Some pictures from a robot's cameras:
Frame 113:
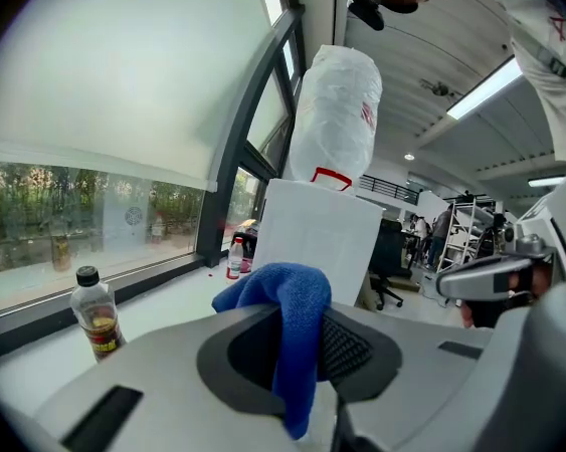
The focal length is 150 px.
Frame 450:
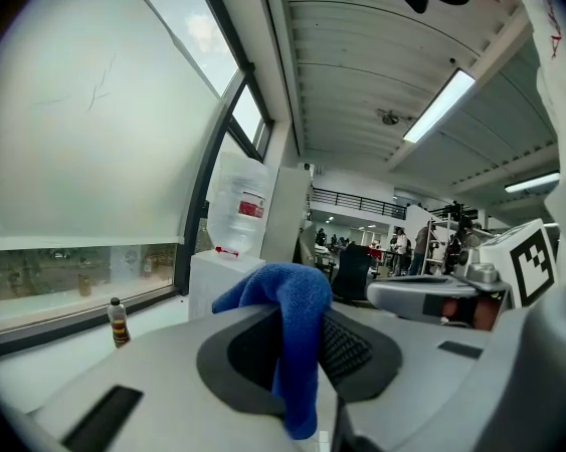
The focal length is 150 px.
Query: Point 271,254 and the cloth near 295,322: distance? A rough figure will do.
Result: 1793 millimeters
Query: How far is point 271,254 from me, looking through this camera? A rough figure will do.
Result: 1850 millimeters
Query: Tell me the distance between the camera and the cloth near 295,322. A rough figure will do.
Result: 86 millimeters
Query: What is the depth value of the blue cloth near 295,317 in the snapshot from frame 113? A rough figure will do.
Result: 89 millimeters
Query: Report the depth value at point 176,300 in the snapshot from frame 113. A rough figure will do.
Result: 456 millimeters
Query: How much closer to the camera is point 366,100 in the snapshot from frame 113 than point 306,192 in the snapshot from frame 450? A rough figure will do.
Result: 1489 millimeters
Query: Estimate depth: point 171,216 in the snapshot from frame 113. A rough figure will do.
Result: 624 millimeters
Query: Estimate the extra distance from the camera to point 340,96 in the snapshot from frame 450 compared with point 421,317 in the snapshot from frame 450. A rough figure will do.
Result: 1426 millimeters
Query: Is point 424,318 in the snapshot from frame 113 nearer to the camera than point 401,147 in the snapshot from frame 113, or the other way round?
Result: Point 424,318 in the snapshot from frame 113
